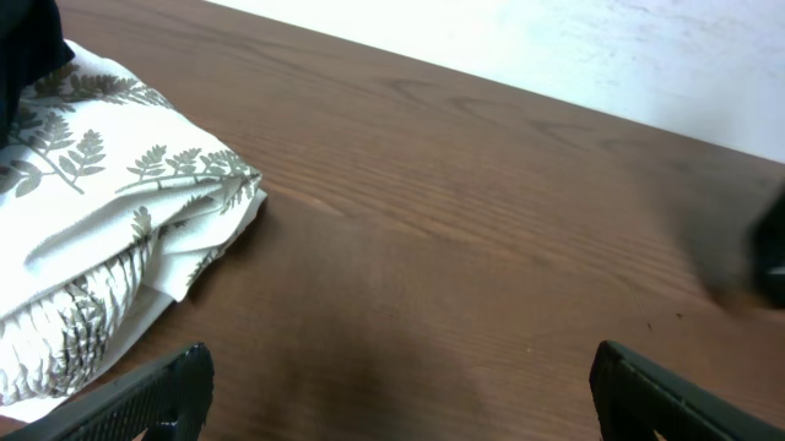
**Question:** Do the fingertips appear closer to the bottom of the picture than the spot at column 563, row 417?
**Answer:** no

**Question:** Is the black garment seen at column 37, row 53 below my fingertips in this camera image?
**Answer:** no

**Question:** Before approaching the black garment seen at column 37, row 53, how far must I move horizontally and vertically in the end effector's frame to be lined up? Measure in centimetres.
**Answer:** 14.3 cm to the left, then 6.3 cm up

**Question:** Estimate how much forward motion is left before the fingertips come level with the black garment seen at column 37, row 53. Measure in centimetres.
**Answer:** 10.1 cm

